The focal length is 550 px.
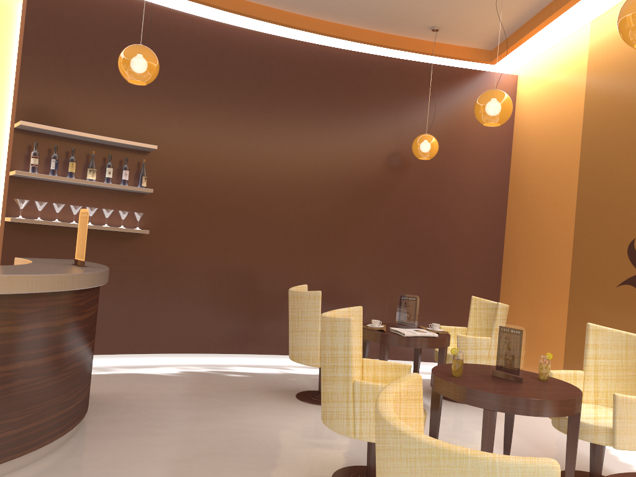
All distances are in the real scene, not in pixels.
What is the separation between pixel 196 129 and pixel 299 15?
174cm

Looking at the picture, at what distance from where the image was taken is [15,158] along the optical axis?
5110 mm

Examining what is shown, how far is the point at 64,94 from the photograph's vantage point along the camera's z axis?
5346 mm

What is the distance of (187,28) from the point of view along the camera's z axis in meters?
5.98

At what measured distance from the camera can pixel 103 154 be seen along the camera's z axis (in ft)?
18.3

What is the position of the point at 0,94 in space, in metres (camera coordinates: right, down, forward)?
(-3.27, -1.48, 5.68)

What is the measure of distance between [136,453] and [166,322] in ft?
8.50

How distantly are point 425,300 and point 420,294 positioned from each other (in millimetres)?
100

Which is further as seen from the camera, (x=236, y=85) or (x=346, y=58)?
(x=346, y=58)

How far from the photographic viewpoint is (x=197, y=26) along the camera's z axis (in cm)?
603

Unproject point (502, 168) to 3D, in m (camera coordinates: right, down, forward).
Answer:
(2.33, -0.88, 6.96)

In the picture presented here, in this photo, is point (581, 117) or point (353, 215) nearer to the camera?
point (581, 117)

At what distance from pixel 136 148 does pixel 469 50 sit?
162 inches

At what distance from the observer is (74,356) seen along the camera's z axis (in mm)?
3454

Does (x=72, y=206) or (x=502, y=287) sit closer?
(x=72, y=206)

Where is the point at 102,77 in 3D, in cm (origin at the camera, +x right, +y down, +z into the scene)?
(-217, -162, 554)

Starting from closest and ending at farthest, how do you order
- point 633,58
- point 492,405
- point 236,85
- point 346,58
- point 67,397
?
point 492,405, point 67,397, point 633,58, point 236,85, point 346,58

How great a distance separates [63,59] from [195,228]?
2103 mm

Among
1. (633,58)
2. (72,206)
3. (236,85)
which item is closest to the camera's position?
(633,58)

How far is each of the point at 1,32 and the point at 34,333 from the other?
4063mm

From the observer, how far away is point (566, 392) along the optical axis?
317 cm

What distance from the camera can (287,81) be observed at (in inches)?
253

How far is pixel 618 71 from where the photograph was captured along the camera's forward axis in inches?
196
